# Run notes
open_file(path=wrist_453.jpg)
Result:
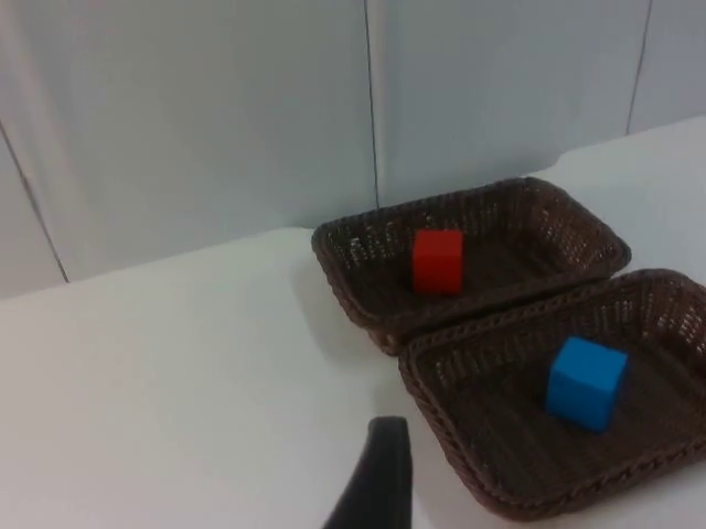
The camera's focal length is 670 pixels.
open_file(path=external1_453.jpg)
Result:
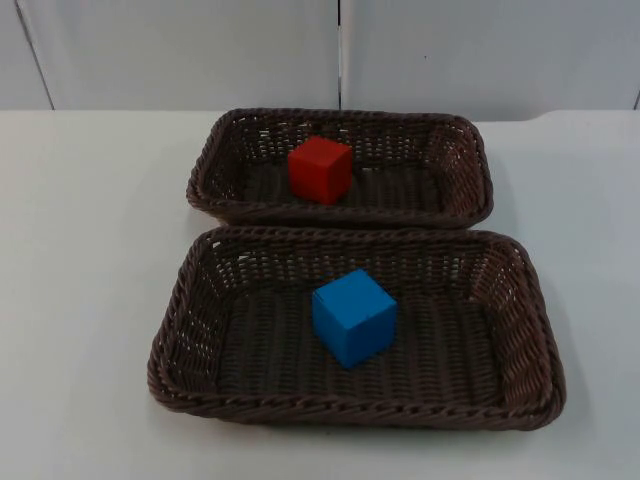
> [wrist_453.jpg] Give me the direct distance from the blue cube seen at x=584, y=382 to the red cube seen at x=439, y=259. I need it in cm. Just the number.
19.8
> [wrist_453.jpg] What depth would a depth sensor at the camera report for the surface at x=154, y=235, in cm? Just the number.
80.9
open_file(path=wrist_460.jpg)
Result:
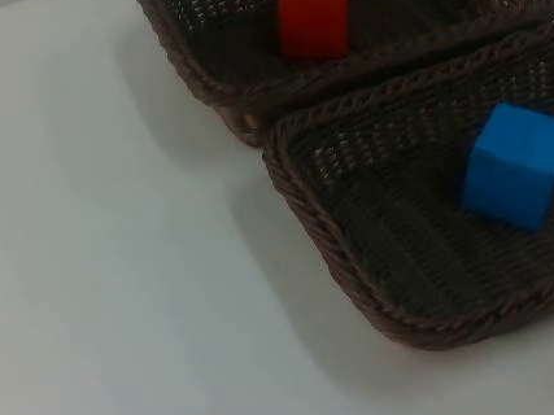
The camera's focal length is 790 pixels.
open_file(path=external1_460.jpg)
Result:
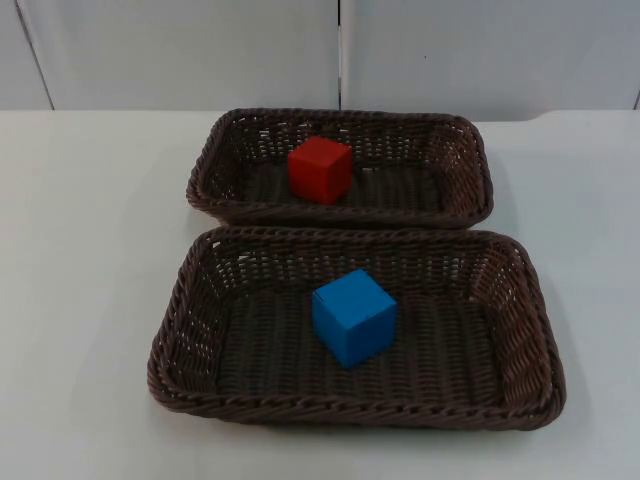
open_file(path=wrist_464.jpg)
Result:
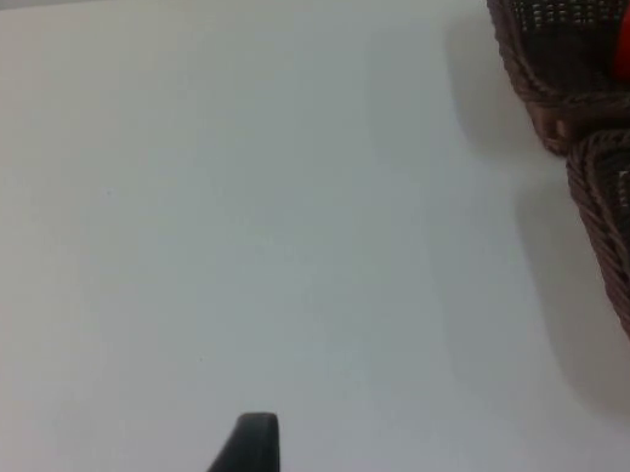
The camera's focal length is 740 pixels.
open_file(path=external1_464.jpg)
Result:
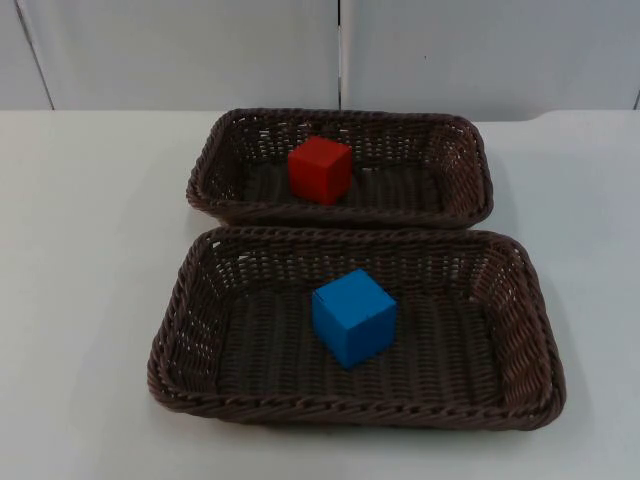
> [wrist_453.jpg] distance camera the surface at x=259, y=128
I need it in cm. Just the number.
78.2
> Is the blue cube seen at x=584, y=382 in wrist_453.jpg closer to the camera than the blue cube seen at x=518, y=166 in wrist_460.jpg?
no
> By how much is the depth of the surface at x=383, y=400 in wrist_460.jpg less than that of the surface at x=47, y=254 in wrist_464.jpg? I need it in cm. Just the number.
9.0
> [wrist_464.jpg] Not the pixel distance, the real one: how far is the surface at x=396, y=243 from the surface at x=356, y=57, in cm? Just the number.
21.9
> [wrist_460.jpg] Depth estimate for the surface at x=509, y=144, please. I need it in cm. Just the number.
48.2
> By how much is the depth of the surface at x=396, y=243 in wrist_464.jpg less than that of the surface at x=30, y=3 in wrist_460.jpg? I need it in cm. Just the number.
21.0
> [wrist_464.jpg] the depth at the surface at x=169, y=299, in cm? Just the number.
49.6
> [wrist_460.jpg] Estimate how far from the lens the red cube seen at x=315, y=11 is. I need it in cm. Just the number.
58.8
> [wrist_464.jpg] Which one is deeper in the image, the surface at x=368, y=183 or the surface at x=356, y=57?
surface at x=356, y=57
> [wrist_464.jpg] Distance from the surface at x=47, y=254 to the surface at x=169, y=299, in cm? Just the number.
10.2
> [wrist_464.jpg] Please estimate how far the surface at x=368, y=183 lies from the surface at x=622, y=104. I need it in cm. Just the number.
17.7
